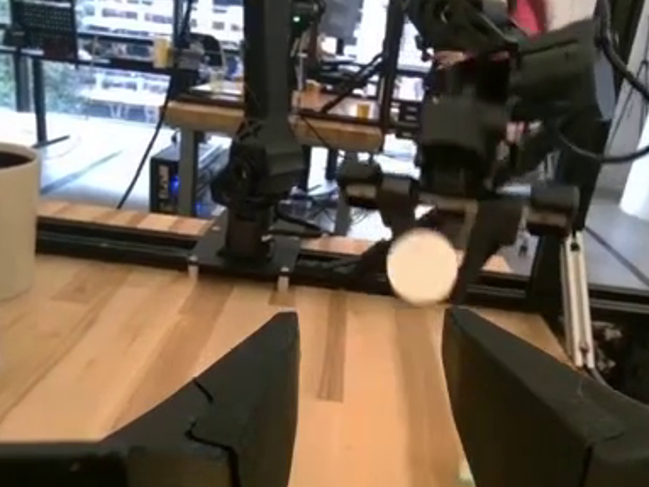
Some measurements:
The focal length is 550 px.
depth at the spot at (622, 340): 66.6 centimetres
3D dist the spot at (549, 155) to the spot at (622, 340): 24.9 centimetres
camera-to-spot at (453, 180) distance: 40.1 centimetres
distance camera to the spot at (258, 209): 64.4 centimetres
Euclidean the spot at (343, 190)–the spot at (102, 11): 401.8 centimetres
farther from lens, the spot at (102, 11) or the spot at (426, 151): the spot at (102, 11)
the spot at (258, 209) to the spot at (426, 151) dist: 28.6 centimetres
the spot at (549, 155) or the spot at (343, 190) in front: the spot at (343, 190)
